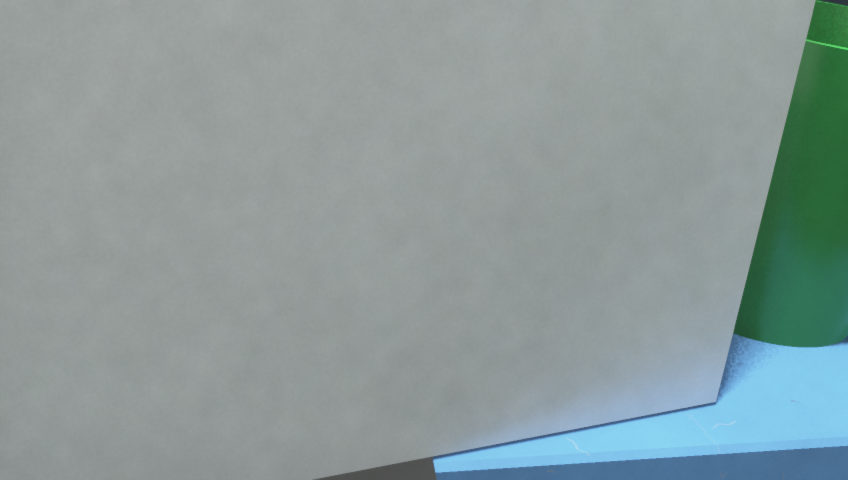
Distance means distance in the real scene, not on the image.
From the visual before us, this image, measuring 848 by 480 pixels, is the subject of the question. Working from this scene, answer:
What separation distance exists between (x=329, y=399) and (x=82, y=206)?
0.09m

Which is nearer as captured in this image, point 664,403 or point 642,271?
point 642,271

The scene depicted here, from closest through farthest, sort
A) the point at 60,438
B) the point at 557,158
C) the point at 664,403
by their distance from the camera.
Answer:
the point at 60,438 < the point at 557,158 < the point at 664,403

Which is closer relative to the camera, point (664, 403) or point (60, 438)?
point (60, 438)

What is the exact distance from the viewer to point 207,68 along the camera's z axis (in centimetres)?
30.4

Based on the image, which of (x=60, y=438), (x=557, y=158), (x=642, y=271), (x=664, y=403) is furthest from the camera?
(x=664, y=403)

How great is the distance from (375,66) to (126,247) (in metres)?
0.07

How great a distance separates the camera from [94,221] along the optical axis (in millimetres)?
303

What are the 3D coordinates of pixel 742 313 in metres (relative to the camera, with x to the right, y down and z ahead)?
(0.110, 0.025, 0.496)

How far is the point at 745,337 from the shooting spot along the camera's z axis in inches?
19.64

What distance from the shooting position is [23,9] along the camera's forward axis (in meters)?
0.28

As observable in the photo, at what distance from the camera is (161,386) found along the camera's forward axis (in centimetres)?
32.8

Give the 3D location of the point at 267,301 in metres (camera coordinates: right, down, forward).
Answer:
(-0.037, 0.014, 0.336)

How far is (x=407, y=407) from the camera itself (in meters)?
0.37

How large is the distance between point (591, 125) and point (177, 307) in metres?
0.12

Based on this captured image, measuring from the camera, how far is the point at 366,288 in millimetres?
351

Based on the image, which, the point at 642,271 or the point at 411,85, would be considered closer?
the point at 411,85

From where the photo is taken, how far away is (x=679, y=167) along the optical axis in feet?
1.30

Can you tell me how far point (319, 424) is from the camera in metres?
0.36

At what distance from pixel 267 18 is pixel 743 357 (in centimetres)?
24.1

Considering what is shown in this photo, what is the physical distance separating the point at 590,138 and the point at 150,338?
0.13 meters

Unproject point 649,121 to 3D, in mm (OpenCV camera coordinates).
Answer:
(60, -32, 382)
